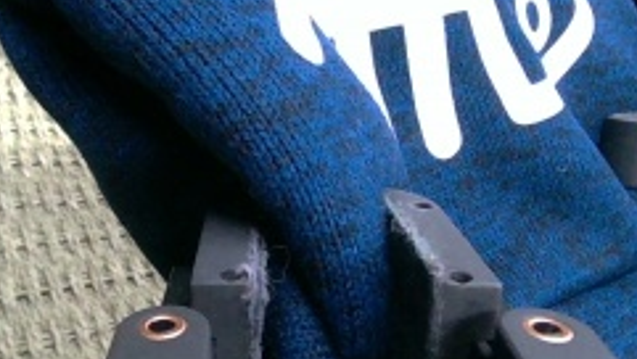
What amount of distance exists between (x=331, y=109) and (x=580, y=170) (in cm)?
10.4

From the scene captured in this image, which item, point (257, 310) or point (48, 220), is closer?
point (257, 310)

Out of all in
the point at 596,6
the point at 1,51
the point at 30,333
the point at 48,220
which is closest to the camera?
the point at 596,6

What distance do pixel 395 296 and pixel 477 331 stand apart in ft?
0.058

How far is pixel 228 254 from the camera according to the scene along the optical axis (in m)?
0.079

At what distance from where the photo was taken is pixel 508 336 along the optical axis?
6.8cm

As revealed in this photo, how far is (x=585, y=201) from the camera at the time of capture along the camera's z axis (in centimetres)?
16.7

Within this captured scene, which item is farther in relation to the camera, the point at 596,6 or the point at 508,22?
the point at 596,6

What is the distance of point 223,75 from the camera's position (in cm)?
8.1

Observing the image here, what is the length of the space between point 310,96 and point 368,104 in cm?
1.5

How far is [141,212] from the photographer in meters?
0.097

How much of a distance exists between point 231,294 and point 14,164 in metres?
0.259

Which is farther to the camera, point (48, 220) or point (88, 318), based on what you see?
point (48, 220)

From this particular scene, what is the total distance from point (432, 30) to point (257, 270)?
0.311ft

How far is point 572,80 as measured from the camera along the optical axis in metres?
0.196

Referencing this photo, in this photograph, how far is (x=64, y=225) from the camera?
0.277m

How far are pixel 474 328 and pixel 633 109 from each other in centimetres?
16.6

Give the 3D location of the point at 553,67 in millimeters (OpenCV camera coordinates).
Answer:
(74, -35, 189)

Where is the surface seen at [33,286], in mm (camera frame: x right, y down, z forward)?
(-130, 49, 249)

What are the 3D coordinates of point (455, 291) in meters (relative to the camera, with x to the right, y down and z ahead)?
(0.017, 0.014, 0.073)

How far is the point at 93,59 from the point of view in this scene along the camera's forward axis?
92 mm

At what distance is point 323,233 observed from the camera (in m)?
0.085

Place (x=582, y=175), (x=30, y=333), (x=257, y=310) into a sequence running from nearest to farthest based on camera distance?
(x=257, y=310), (x=582, y=175), (x=30, y=333)
